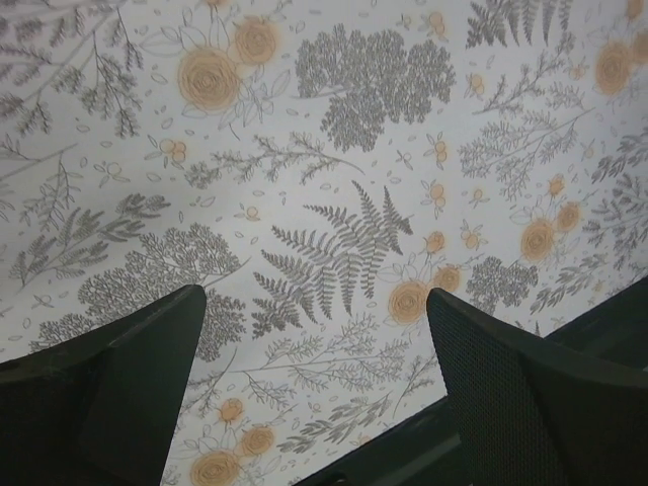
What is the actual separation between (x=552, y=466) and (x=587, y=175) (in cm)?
39.8

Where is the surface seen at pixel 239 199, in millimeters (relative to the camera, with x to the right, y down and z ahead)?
(-55, -33, 284)

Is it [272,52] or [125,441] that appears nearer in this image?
[125,441]

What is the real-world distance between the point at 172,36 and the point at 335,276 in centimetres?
20.3

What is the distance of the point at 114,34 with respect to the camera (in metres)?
0.238

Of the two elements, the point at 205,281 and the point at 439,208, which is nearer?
the point at 205,281

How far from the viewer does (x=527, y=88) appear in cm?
33.9

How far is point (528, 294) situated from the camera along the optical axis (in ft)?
1.287

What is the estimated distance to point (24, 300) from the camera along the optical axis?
25.5cm

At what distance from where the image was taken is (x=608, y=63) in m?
0.361

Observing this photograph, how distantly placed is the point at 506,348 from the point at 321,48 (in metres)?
0.254

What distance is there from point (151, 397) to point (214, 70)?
0.726ft

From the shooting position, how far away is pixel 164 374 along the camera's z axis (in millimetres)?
113

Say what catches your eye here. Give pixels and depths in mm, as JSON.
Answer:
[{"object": "floral tablecloth", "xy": [354, 153], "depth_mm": 303}]

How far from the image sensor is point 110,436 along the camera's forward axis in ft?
0.277

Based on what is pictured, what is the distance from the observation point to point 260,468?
0.339 m

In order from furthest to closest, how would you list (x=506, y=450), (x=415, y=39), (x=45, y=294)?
(x=415, y=39), (x=45, y=294), (x=506, y=450)

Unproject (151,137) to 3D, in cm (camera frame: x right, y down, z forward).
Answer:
(-10.7, -7.1, 25.7)
